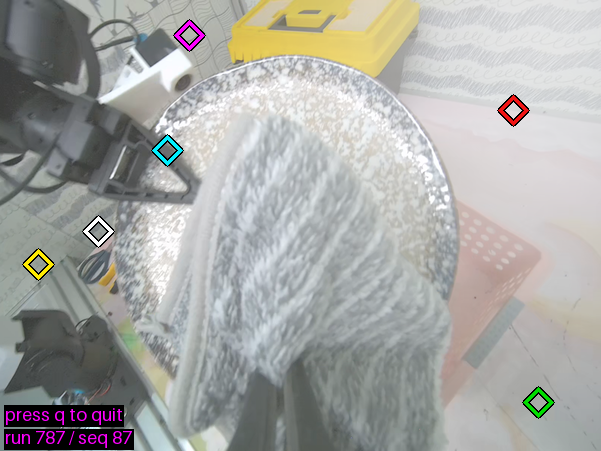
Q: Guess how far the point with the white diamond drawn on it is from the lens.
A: It's about 576 mm away.
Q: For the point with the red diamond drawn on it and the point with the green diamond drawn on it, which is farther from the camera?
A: The point with the red diamond drawn on it, I'd say.
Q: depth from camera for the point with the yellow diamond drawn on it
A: About 503 mm from the camera.
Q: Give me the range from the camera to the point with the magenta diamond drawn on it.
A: I'd estimate 601 mm.
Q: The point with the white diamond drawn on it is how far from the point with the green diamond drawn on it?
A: Approximately 818 mm.
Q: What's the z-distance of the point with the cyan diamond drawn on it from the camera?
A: Close to 208 mm.
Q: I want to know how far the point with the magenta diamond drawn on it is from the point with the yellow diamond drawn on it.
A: Best guess: 612 mm.
